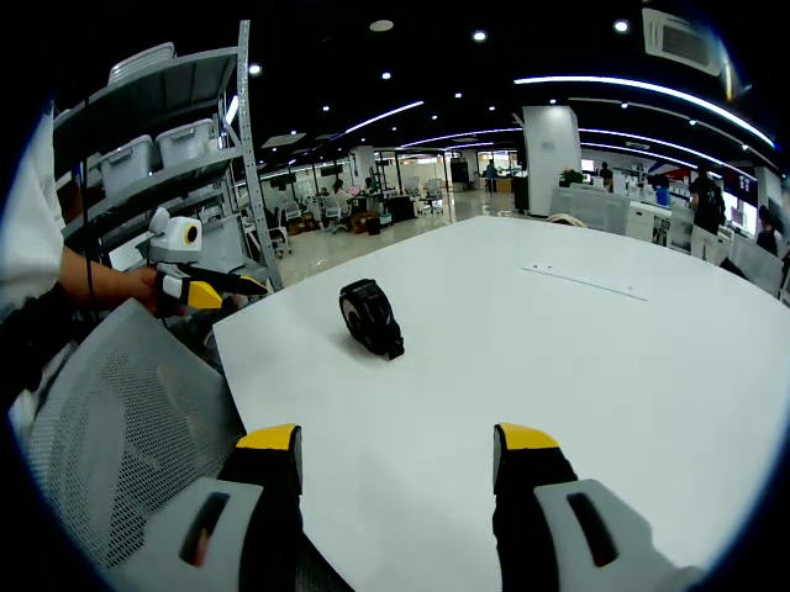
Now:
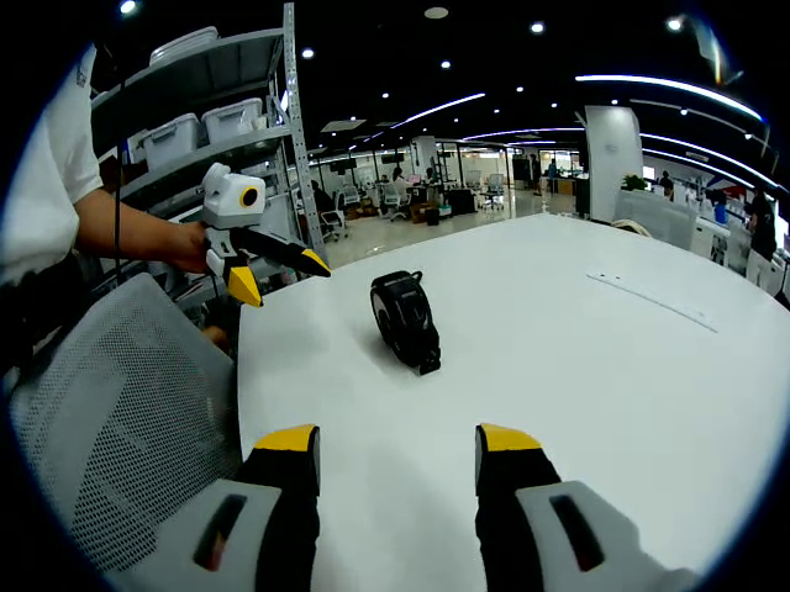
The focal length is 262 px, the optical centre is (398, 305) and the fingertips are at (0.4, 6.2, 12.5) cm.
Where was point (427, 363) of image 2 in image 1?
[393, 350]
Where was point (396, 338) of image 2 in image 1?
[367, 333]
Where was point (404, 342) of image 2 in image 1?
[373, 335]
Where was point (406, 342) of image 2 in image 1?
[375, 335]
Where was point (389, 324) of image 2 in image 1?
[359, 323]
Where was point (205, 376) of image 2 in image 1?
[197, 390]
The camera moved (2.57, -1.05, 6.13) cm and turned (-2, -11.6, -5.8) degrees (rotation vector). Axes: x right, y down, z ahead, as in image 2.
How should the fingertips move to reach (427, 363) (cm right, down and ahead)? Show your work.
In image 1: (393, 350)
Lens distortion: small
Without the rotation = (393, 350) rotated by (2, 11.6, 5.8) degrees = (442, 343)
Parallax in y = 343 - 363 = -20 px
Pixels from centre = 343 - 305 = 38 px
Depth = (focal length * move down - pixels from centre * move ahead) / parallax = (262 * (-1.05) - 38 * 6.13) / (-20) = (-275.1 - 232.94) / (-20) = -508.04 / (-20) = 25.4 cm
Right of the camera ~ 2.8 cm
Down from the camera ~ 5.8 cm
From the fingertips = (right, down, depth) - fingertips = (2.8, 5.8, 25.4) - (0.4, 6.2, 12.5) = (2.4, -0.4, 12.9) cm
If I closed now, would that point be between the fingertips? no
